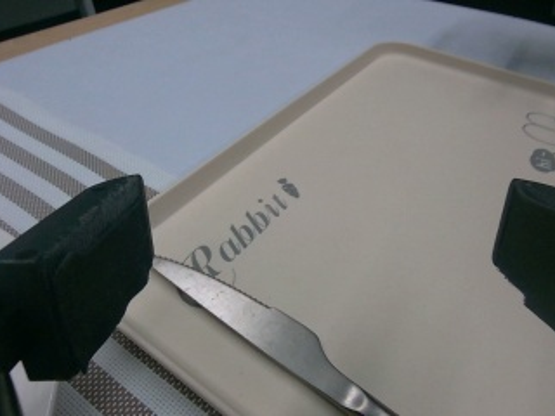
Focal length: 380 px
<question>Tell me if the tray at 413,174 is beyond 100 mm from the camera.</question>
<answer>Yes</answer>
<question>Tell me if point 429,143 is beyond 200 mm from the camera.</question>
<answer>Yes</answer>
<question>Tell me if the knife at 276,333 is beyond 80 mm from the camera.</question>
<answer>Yes</answer>
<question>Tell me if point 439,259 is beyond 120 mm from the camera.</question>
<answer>Yes</answer>
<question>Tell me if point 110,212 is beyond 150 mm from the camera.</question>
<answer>No</answer>
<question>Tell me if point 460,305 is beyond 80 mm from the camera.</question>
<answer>Yes</answer>
